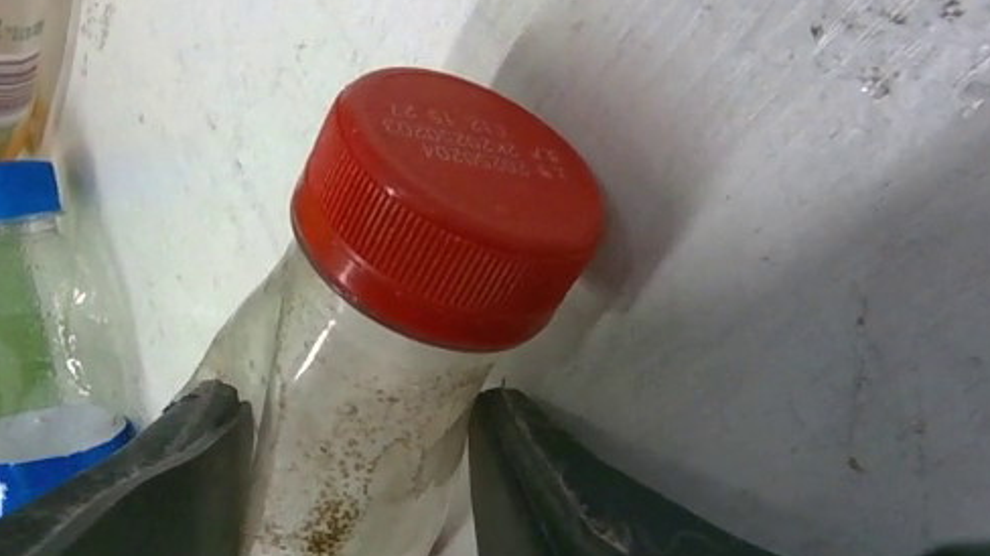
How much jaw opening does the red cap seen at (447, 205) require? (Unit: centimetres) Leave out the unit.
3.6
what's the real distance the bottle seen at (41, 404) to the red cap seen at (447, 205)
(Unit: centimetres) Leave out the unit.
22.5
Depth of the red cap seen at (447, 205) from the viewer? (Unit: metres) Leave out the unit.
0.100
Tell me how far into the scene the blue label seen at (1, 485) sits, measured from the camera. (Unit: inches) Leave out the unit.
10.9
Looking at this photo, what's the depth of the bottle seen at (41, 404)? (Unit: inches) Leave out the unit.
11.3
